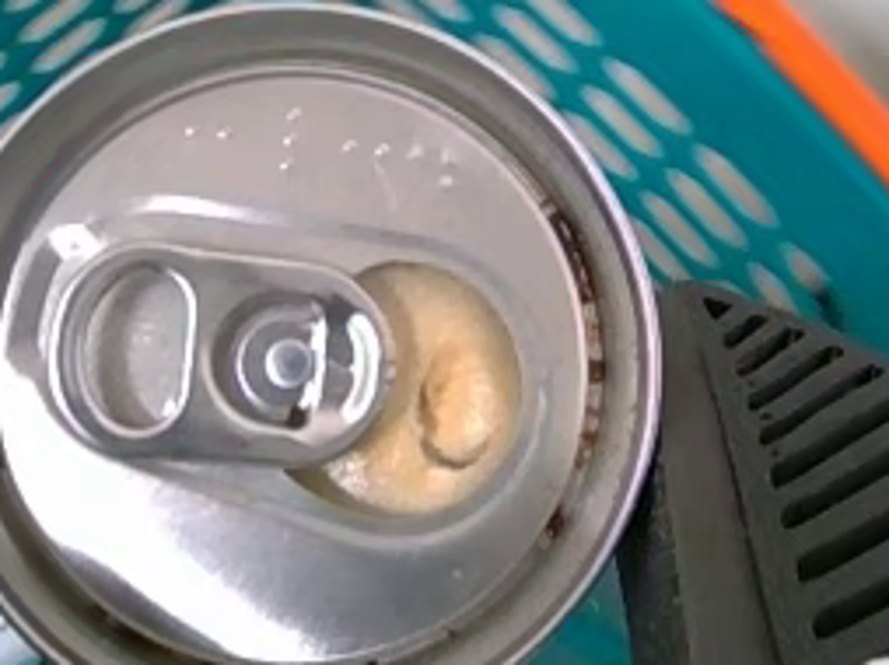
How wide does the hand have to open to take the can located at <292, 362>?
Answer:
57 mm.
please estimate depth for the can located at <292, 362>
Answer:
105 mm.
